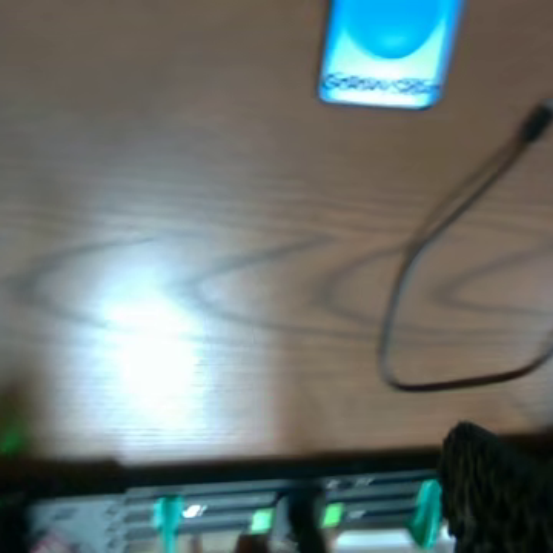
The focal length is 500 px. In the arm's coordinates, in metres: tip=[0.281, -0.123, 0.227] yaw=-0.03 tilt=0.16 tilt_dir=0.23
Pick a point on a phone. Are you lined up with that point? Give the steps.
Phone: pixel (392, 36)
Spot straight below the gripper: (145, 179)
Gap right in the image ~ 0.144 m
Gap up in the image ~ 0.083 m
Image right, in the arm's axes = (cos(yaw), sin(yaw)) = (cos(-0.03), sin(-0.03)) = (1.000, -0.030)
Image up, in the arm's axes = (-sin(yaw), cos(yaw)) = (0.030, 1.000)
Move = gap right * image right + gap up * image up = 0.144 * (1.000, -0.030) + 0.083 * (0.030, 1.000) = (0.146, 0.079) m
Target = tip + move = (0.281, -0.123) + (0.146, 0.079) = (0.427, -0.044) m
Length of the move = sqrt(0.146**2 + 0.079**2) = 0.166 m
Lined up (within 0.02 m)? 0.166 >= 0.02, so no
